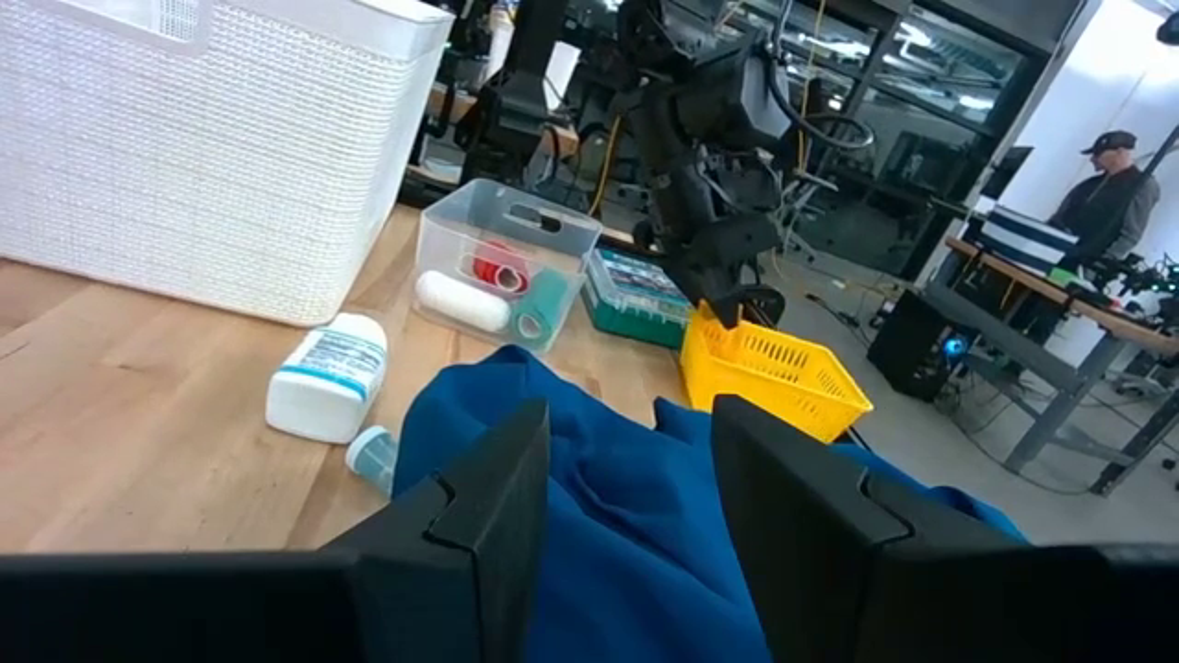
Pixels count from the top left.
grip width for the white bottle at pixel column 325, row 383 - 2 inches
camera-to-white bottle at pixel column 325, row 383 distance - 12 inches
